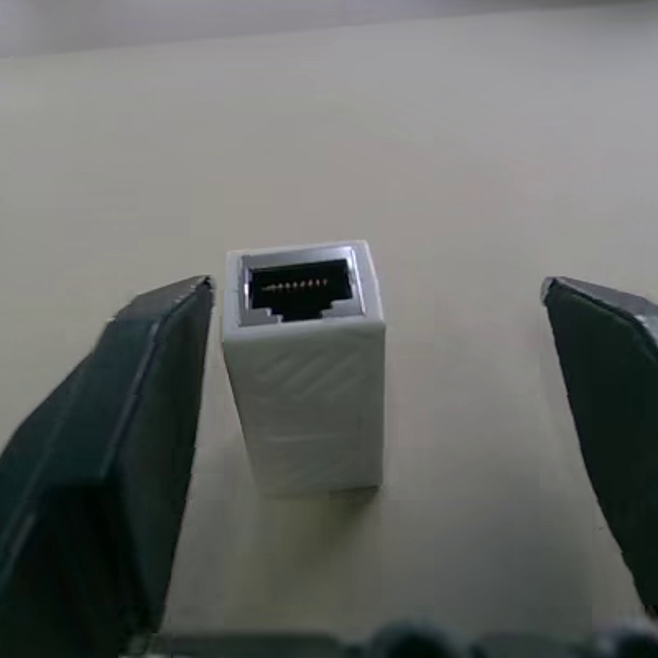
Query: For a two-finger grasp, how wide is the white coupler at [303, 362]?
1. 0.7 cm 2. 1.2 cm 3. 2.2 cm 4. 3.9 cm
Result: 3.
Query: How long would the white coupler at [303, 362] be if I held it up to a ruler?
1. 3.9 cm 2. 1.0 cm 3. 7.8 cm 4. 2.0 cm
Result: 1.
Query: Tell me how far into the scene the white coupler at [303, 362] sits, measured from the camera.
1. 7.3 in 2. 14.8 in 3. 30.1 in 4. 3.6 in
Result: 4.
